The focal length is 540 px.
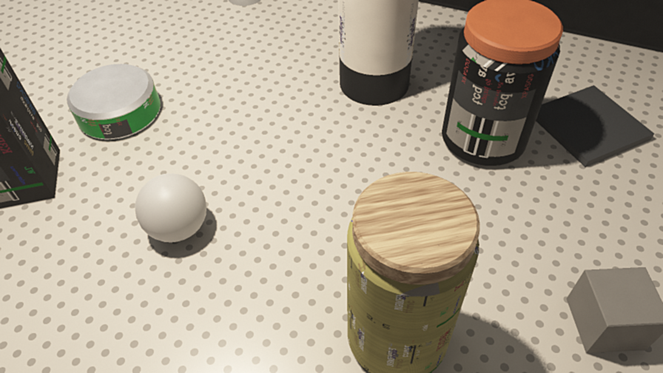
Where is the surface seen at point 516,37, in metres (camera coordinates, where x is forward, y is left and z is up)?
(0.412, -0.142, 0.114)

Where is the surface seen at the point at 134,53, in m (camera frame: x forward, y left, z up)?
(0.632, 0.232, 0.157)

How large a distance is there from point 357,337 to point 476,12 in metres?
0.274

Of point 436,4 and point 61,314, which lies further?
point 436,4

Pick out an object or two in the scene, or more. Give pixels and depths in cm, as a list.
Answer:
- jar (408, 270): 26.5 cm
- block (616, 309): 35.9 cm
- ball (170, 207): 41.6 cm
- tile (591, 125): 52.3 cm

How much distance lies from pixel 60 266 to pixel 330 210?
22.9 cm

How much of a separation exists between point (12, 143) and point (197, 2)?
1.139ft

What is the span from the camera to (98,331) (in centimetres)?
40.4

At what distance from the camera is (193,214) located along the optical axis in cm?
42.7

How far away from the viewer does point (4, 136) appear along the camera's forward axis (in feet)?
1.404

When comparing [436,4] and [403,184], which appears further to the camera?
[436,4]

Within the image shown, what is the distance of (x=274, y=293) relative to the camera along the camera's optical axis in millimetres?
422

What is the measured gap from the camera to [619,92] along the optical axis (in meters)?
0.566

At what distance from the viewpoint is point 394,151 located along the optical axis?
0.519 meters

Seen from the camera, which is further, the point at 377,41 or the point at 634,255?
the point at 377,41

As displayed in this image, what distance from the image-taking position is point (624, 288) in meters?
0.369

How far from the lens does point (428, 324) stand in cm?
30.3

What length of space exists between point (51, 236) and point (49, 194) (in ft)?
0.145
